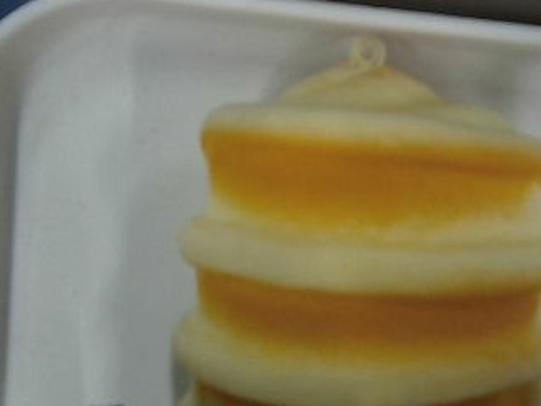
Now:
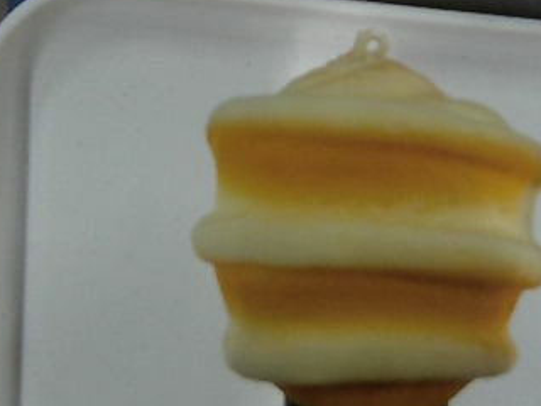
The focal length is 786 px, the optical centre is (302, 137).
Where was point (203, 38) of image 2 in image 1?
[247, 66]
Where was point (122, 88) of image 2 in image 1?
[138, 132]
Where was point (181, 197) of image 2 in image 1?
hidden
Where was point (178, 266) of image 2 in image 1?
hidden
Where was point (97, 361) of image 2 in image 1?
out of view
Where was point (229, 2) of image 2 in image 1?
[282, 18]
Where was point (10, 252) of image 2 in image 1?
out of view
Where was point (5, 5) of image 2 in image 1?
out of view
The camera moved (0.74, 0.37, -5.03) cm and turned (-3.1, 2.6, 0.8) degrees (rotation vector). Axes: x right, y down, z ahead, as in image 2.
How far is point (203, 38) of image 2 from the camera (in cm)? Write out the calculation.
In image 1: (247, 66)
Lens distortion: small
With the camera's turn undone = (247, 66) rotated by (3.1, -2.6, -0.8) degrees = (209, 24)
Shift in y = 24 − 38 = -14 px
Pixels from centre = 24 − 137 = -113 px
Depth = (focal length × move down − pixels from centre × move ahead) ÷ shift = (786 × 0.37 − (-113) × (-5.03)) ÷ (-14) = (290.82 − 568.39) ÷ (-14) = -277.57 ÷ (-14) = 19.8 cm
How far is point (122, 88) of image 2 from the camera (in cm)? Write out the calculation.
In image 1: (138, 132)
Lens distortion: small
With the camera's turn undone = (138, 132) rotated by (3.1, -2.6, -0.8) degrees = (100, 92)
Shift in x = 100 − 122 = -22 px
Pixels from centre = 100 − 302 = -202 px
Depth = (focal length × move right − pixels from centre × move ahead) ÷ shift = (786 × 0.74 − (-202) × (-5.03)) ÷ (-22) = (581.64 − 1016.06) ÷ (-22) = -434.42 ÷ (-22) = 19.7 cm
